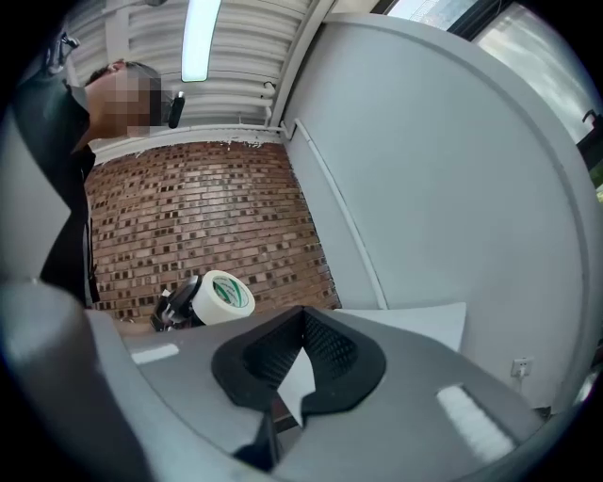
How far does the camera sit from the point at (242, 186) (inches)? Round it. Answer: The camera is 42 in from the point at (242, 186).
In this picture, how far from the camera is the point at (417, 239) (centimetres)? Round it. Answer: Estimated at 50 cm.
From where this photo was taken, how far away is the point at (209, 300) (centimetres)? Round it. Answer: Roughly 19 cm from the viewpoint.
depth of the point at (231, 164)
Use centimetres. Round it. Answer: Estimated at 110 cm.
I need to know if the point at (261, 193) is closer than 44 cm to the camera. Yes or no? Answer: No.
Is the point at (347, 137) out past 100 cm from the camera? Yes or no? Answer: No.
